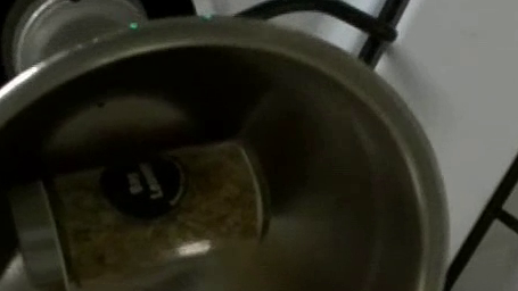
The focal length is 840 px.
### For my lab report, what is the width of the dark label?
29 mm

